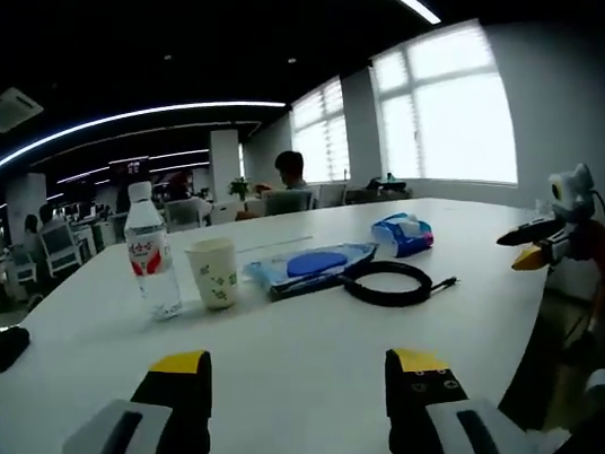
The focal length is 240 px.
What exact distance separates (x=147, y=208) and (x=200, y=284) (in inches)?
4.67

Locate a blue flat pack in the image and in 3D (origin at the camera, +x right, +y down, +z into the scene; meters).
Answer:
[310, 265], at (0.014, 0.064, 0.390)

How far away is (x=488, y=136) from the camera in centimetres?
165.1

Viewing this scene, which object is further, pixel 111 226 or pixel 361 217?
pixel 111 226

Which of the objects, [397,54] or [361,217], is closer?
[361,217]

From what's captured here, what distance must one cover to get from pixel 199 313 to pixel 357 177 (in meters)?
3.35

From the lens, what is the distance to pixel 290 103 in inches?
184.16

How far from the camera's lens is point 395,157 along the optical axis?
2792 millimetres

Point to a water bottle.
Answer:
[150,252]

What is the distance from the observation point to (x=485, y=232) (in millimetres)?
591

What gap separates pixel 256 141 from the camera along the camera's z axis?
5.96 metres

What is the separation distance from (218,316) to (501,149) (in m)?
2.49

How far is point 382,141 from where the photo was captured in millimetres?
2892

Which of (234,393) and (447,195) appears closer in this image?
(234,393)

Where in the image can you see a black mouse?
(9, 346)

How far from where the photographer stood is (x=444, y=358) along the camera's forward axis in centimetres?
16.0

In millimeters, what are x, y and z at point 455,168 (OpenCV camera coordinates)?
(1595, -632, 2074)

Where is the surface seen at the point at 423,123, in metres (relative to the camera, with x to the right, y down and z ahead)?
(1.388, -1.214, 2.311)

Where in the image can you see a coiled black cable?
(389, 284)

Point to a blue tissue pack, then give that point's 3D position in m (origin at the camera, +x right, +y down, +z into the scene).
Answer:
(403,233), at (0.208, 0.011, 0.460)

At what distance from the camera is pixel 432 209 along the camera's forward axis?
1138 mm

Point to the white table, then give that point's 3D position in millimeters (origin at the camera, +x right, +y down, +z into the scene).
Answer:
[319,363], at (15, 119, 184)

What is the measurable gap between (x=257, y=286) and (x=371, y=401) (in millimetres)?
264
